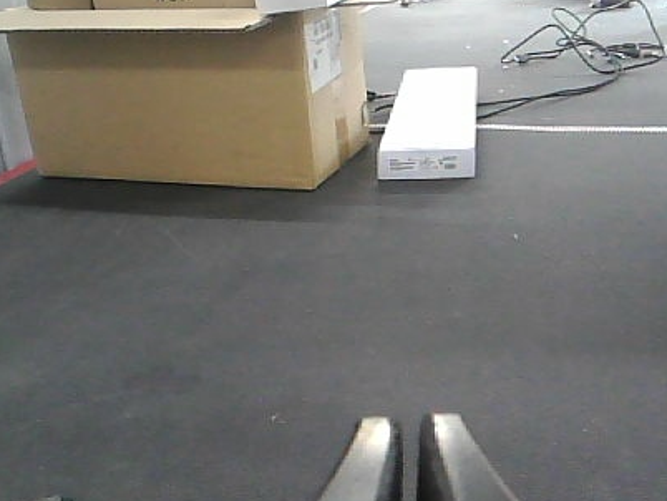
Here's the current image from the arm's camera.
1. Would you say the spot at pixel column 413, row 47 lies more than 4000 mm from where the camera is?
Nope
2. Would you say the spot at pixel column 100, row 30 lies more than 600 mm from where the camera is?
Yep
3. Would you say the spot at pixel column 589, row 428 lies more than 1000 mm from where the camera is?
Nope
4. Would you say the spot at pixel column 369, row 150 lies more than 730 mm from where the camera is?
Yep
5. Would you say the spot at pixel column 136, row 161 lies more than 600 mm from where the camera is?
Yep
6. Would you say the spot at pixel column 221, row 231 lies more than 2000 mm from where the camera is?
Nope
